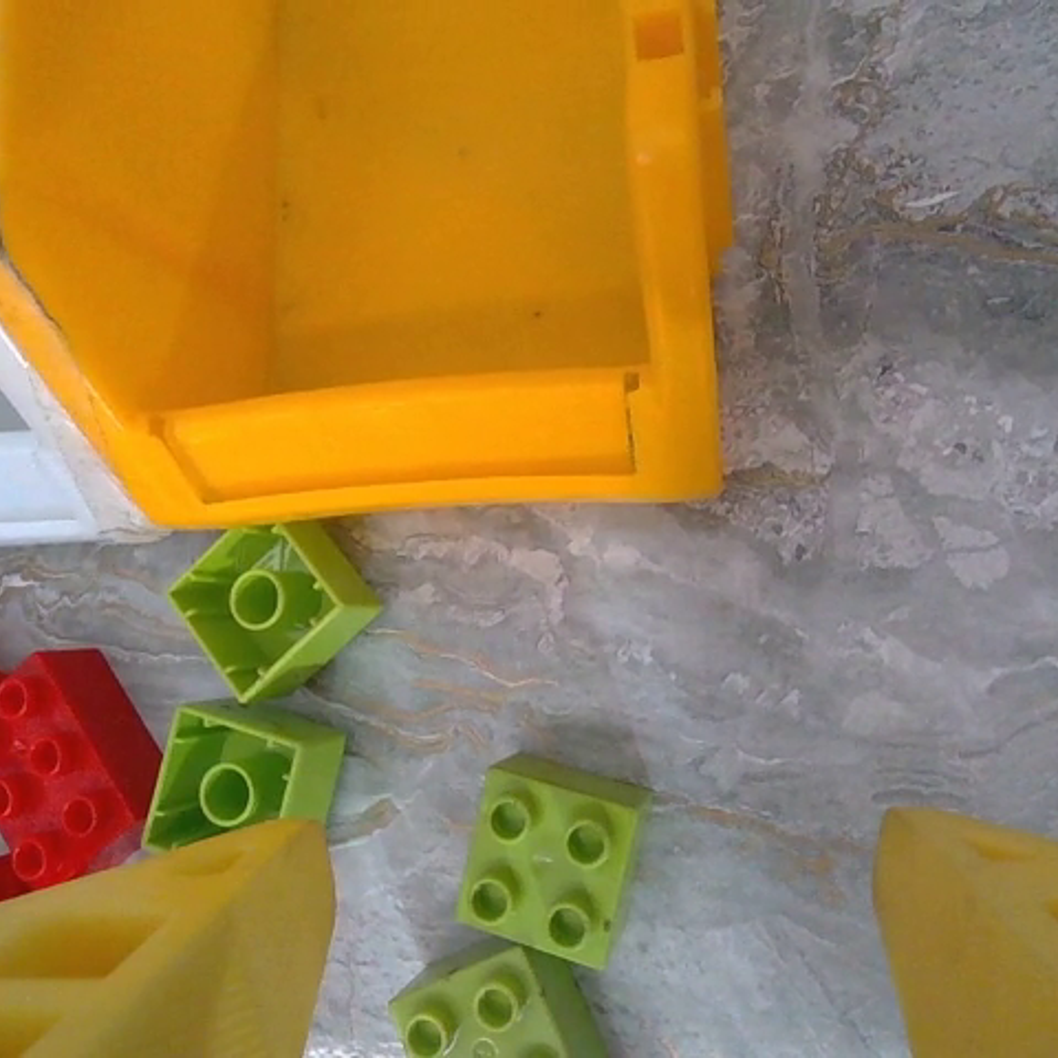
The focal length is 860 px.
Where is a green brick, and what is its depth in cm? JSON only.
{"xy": [554, 847], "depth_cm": 16.7}
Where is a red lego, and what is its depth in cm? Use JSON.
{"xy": [58, 754], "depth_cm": 19.1}
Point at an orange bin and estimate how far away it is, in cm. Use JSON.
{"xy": [329, 254], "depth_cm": 20.9}
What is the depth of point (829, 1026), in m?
0.171
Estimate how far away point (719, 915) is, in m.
0.178
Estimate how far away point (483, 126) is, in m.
0.205
